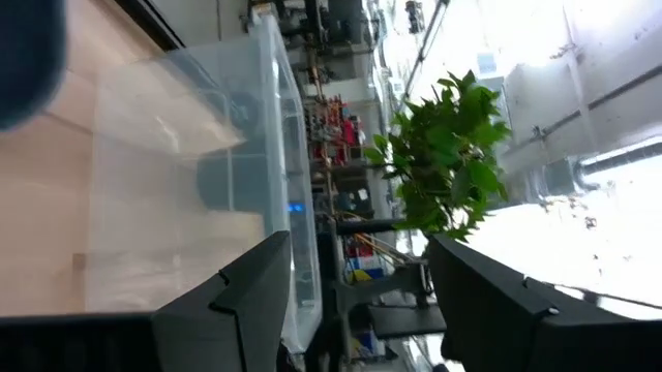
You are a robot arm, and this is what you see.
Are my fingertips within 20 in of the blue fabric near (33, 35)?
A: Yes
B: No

A

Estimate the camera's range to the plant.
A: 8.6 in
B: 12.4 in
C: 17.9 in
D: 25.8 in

C

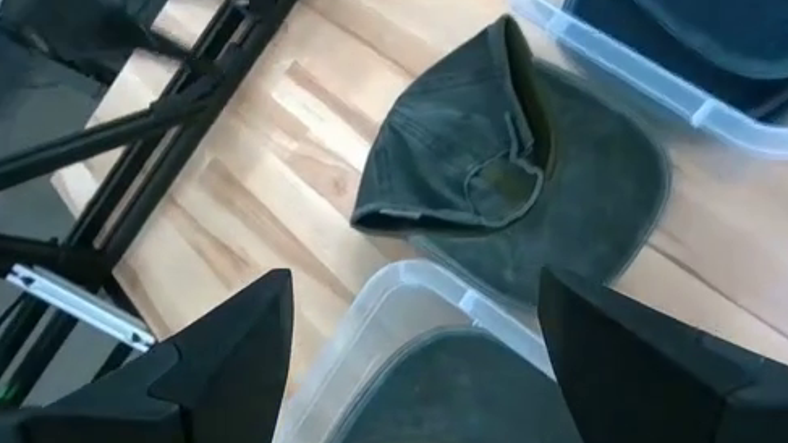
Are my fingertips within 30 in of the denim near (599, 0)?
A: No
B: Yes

B

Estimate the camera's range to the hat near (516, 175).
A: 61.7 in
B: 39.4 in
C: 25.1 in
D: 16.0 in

D

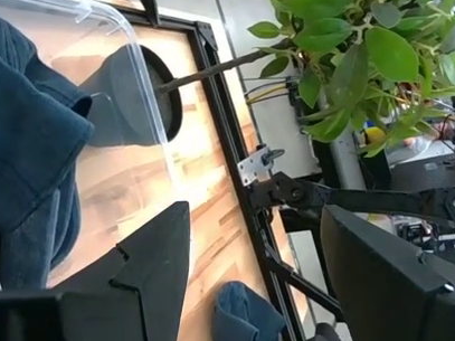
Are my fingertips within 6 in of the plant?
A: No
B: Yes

A

